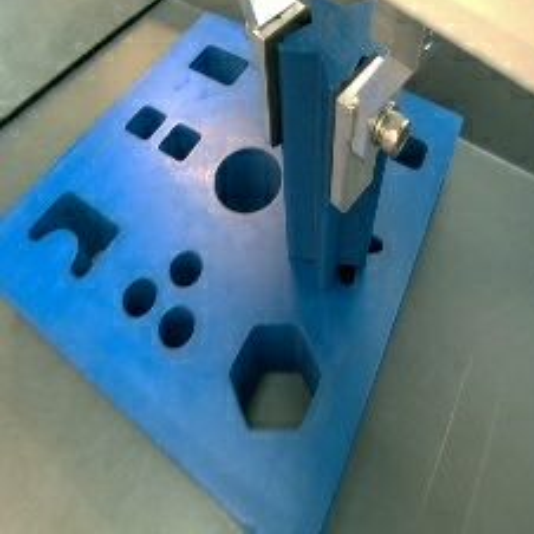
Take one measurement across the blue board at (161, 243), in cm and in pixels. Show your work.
Real span ≈ 22.6 cm
Endpoints: (31, 190), (388, 335)
Apparent span = √((388 - 31)² + (335 - 190)²) = 385 px
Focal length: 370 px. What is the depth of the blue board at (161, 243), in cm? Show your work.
Distance = focal length · real span / apparent span = 370 · 22.6 / 385 = 21.7 cm
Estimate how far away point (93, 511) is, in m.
0.192
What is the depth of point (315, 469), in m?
0.153
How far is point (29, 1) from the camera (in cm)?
36.9
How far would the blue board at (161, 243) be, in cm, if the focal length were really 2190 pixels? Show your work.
Distance = focal length · real span / apparent span = 2190 · 22.6 / 385 = 128.6 cm
